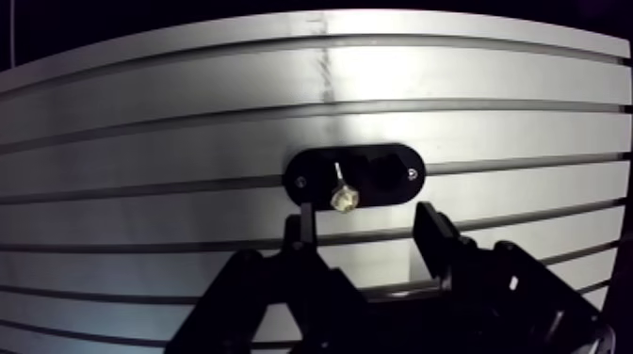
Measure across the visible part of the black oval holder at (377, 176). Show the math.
Real span ≈ 10.6 cm
Edge pixels: (282, 182), (425, 172)
Apparent span = √((425 - 282)² + (182 - 172)²) = 143 px
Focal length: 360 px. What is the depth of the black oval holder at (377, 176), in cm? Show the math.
Distance = focal length × real span / apparent span = 360 × 10.6 / 143 = 26.7 cm
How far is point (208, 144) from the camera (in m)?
0.261
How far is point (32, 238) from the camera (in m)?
0.276
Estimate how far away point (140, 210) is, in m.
0.271
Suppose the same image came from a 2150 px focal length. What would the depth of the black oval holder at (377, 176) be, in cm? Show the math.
Distance = focal length × real span / apparent span = 2150 × 10.6 / 143 = 159.4 cm
